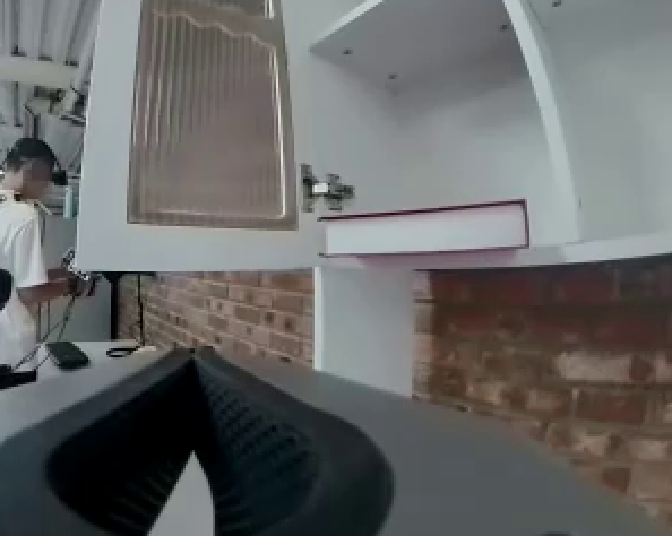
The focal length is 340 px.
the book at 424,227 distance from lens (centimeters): 29.0
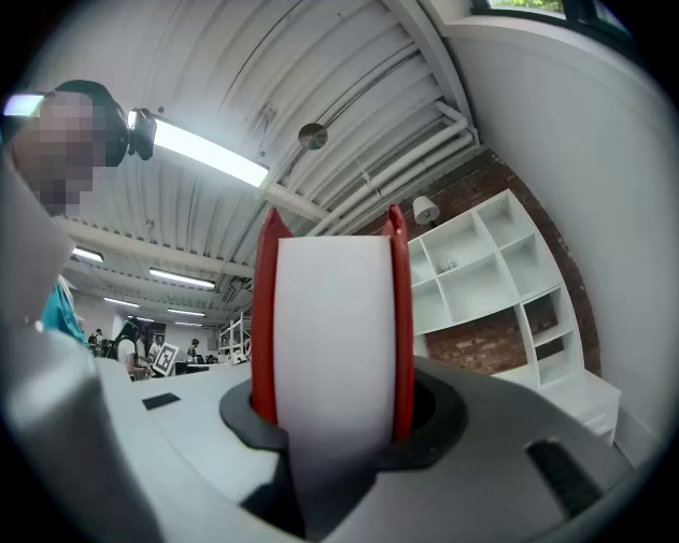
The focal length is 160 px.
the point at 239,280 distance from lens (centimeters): 334.8
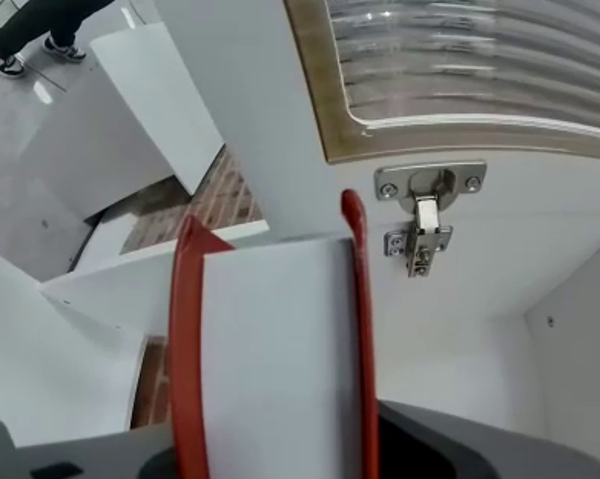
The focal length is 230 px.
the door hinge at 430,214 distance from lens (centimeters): 13.3
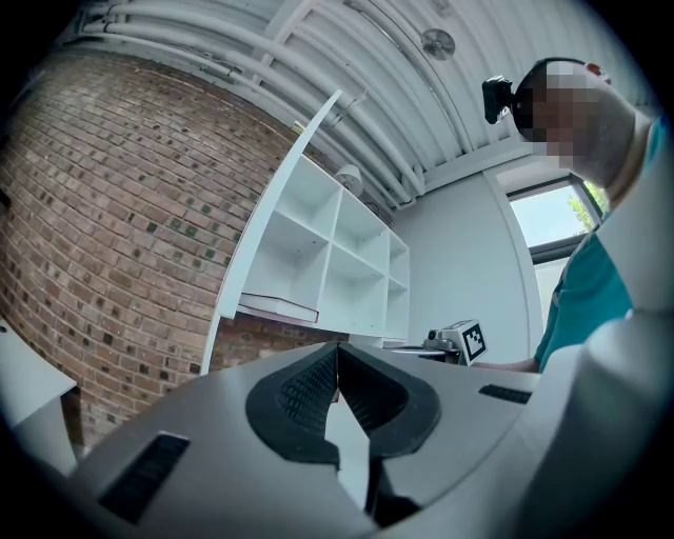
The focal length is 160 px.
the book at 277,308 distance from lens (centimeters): 32.7
